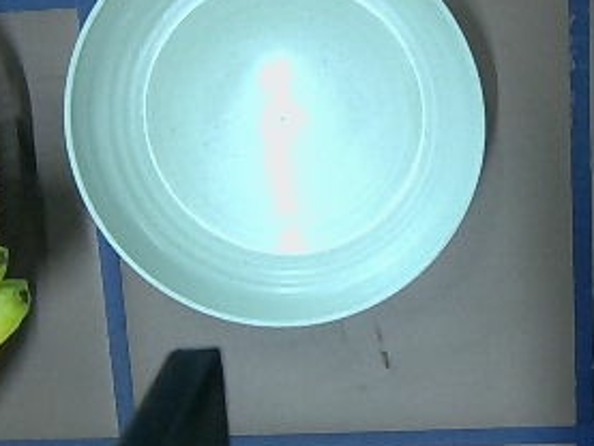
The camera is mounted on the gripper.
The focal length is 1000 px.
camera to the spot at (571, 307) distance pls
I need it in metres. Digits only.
0.499
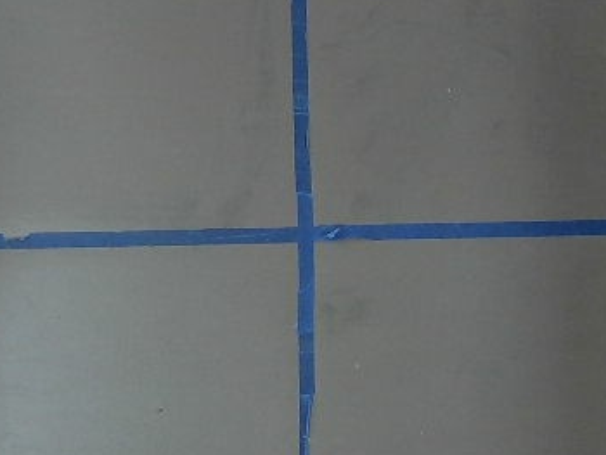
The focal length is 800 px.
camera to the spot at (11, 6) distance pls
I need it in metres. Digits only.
0.488
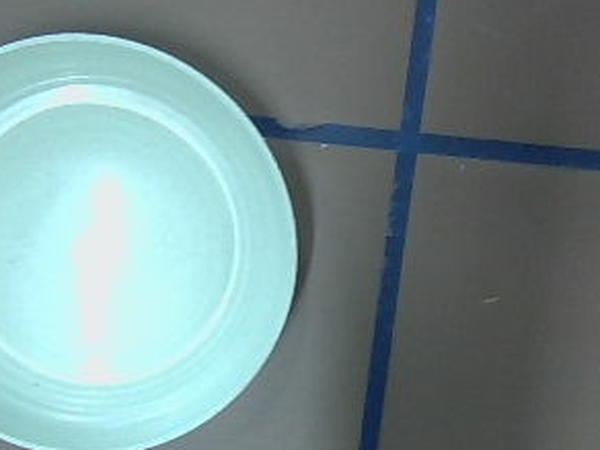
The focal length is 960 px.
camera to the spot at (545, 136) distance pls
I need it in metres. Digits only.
0.462
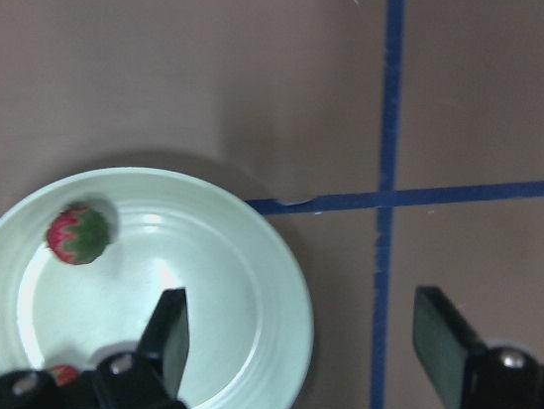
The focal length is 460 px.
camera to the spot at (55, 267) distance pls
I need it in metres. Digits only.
0.266
